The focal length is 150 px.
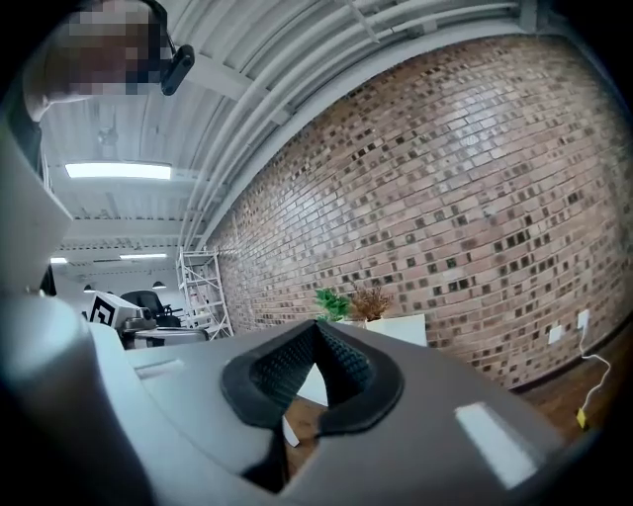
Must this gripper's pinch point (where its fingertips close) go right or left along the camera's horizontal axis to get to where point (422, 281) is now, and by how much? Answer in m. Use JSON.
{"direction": "right", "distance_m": 0.552}

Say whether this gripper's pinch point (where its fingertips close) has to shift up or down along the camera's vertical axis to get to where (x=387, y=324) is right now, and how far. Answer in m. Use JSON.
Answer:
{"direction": "down", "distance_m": 0.351}

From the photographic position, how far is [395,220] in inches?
29.63

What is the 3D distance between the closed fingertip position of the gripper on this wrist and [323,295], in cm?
74.1

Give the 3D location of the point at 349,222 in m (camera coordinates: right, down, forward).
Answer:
(0.201, -0.169, 0.915)

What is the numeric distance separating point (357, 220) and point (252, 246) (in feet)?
3.992

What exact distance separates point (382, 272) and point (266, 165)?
152.3 cm

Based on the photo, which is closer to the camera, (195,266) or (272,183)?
(272,183)

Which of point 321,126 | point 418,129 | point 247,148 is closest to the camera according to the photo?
point 418,129

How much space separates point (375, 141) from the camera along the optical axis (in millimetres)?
778

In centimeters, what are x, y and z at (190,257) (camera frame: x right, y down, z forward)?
(-223.3, 13.5, 216.7)

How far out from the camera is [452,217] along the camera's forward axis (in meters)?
0.576

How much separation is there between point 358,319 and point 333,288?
264mm

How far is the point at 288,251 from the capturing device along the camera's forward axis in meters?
1.253

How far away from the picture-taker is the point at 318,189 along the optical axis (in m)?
1.045

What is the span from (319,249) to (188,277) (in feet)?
8.450

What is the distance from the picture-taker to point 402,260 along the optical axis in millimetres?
738

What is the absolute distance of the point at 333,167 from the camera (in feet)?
3.164

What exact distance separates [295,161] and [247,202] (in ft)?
2.731

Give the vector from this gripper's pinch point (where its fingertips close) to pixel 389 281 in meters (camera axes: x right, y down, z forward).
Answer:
(0.408, 0.123, 0.675)

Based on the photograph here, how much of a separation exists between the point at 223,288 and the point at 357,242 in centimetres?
242.8

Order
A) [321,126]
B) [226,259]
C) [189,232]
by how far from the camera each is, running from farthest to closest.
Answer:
[189,232] > [226,259] > [321,126]

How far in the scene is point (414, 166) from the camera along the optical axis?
662 millimetres

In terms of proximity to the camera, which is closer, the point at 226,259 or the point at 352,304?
the point at 352,304

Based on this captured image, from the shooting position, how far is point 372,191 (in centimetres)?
81.8

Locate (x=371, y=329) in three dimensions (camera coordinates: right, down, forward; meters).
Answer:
(0.258, 0.382, 0.644)

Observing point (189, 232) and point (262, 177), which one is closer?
point (262, 177)
